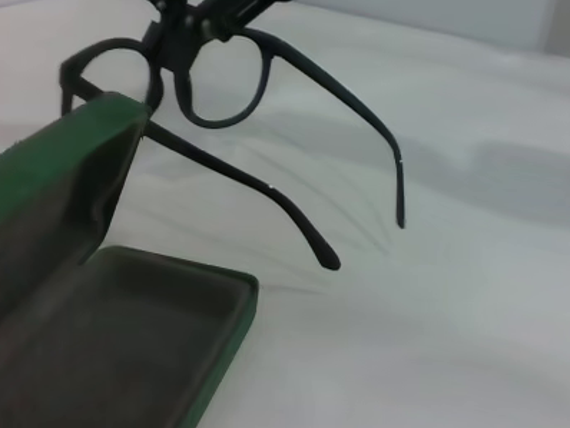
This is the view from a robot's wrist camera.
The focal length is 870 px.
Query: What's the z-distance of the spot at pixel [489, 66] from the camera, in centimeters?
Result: Roughly 75.1 cm.
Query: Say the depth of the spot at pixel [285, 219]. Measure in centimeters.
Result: Roughly 42.1 cm.
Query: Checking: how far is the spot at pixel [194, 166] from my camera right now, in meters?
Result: Roughly 0.467 m.
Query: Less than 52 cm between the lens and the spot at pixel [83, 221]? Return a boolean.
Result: True
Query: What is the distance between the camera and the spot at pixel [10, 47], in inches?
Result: Roughly 24.0 in.
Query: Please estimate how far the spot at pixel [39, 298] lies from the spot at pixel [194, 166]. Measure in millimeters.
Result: Roughly 172 mm.
